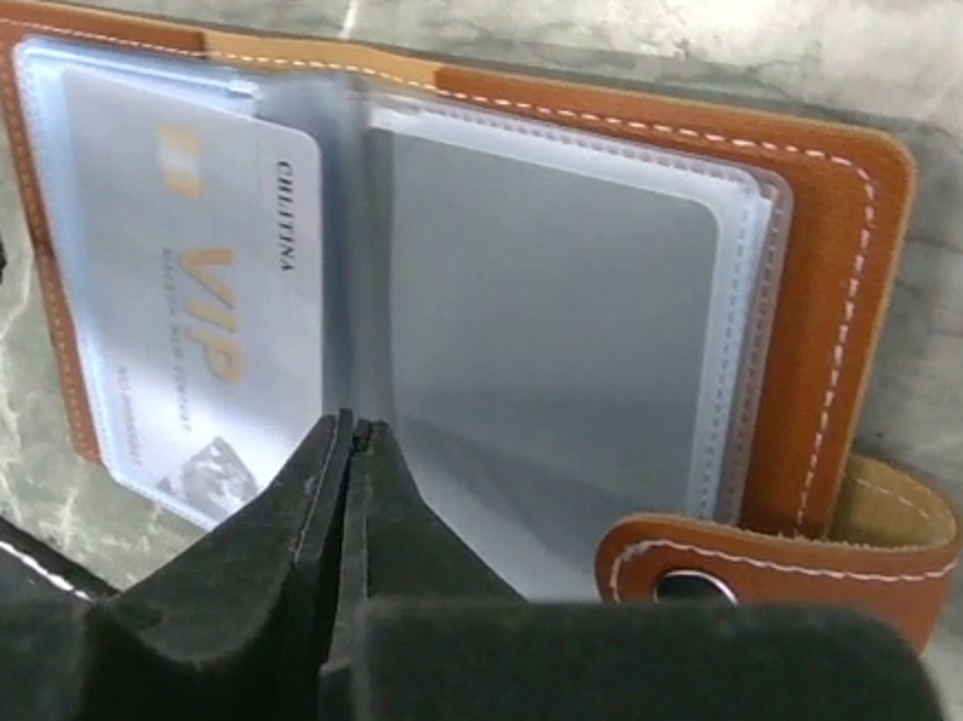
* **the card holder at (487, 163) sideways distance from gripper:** Right by 18 mm.
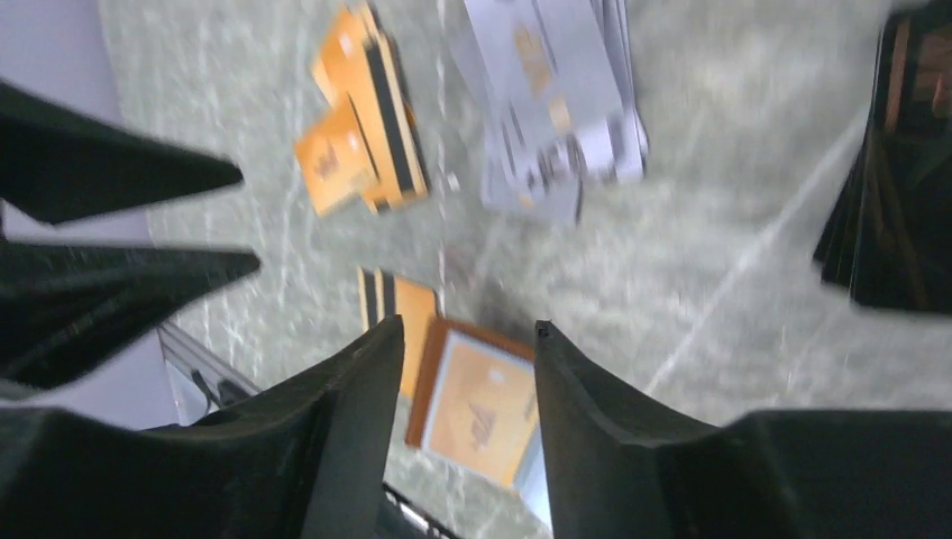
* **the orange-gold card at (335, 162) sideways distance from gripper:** Left by 92 mm.
